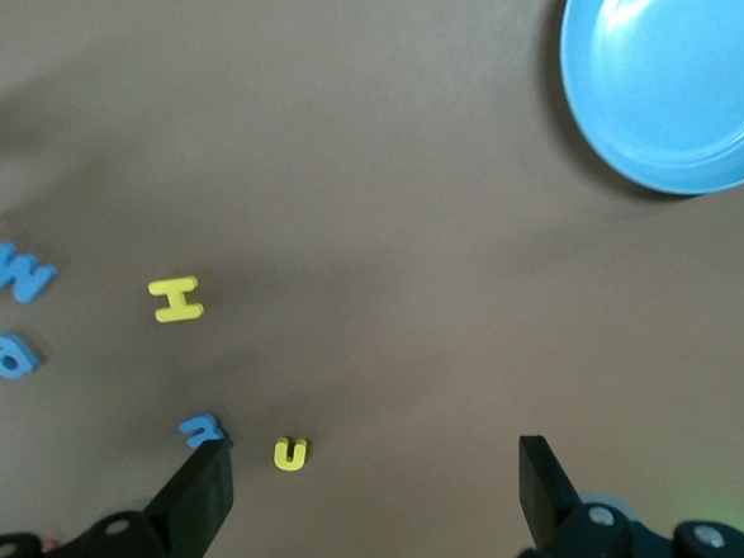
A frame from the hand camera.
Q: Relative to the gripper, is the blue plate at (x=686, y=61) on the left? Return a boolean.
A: false
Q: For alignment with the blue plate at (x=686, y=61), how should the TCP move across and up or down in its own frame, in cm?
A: 20.3 right / 17.9 up
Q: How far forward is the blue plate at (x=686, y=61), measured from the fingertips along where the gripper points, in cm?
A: 19.0
